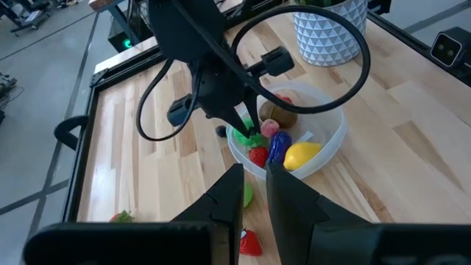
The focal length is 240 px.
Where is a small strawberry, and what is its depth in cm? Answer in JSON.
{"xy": [125, 216], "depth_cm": 41.9}
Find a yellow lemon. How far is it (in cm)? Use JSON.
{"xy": [302, 152], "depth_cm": 33.0}
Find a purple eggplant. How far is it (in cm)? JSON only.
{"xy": [282, 140], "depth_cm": 36.6}
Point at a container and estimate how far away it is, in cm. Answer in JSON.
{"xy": [326, 124], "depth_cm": 40.5}
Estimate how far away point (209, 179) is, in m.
0.42
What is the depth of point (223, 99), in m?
0.31
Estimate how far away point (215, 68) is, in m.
0.28
